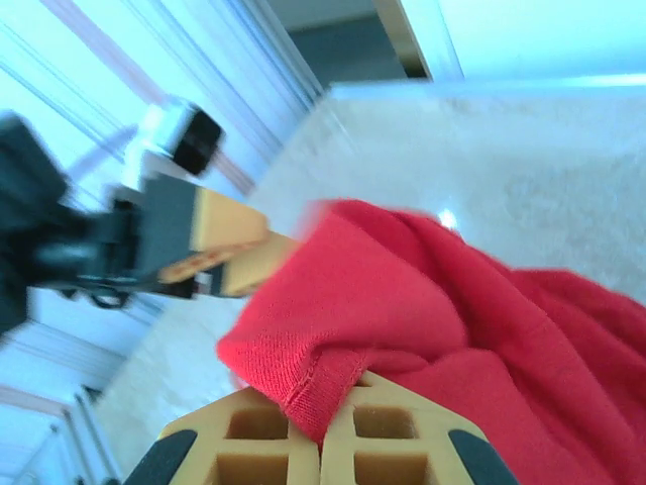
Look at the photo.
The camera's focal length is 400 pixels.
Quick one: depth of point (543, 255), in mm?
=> It's about 398 millimetres away.
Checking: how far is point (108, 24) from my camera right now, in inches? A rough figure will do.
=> 24 inches.
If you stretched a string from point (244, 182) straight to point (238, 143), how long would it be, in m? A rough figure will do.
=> It's about 0.08 metres.
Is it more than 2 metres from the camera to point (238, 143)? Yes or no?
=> no
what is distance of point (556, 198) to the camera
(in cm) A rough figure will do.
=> Estimated at 42 centimetres.
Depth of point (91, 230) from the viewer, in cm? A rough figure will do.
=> The depth is 26 centimetres.
